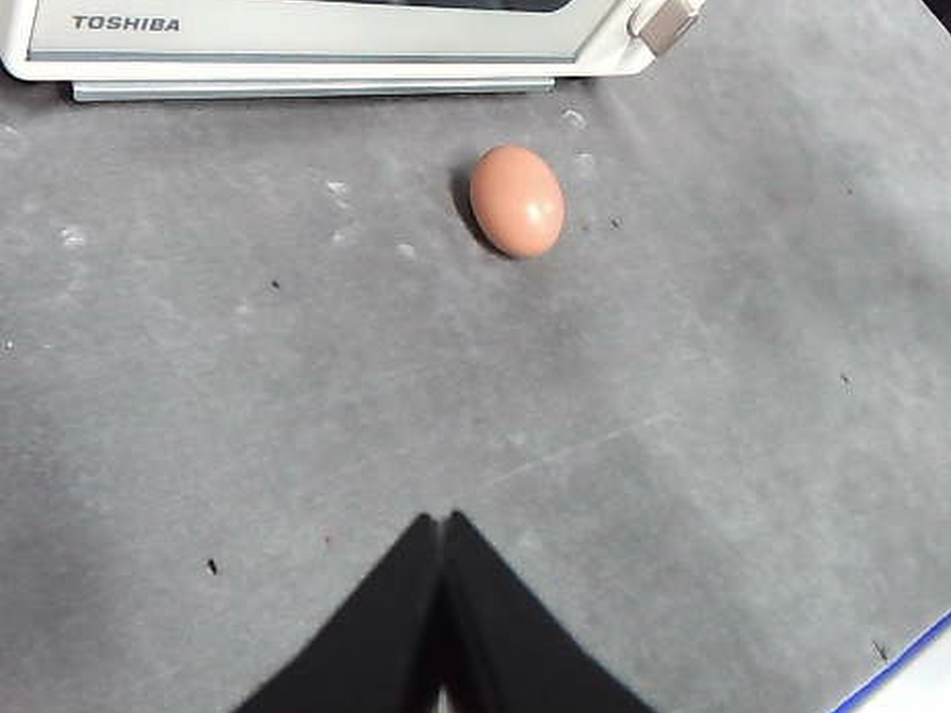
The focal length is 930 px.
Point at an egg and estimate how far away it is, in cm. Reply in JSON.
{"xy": [516, 198], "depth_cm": 44.8}
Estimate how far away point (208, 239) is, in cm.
38.8
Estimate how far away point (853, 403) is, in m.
0.541
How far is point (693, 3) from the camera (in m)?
0.516
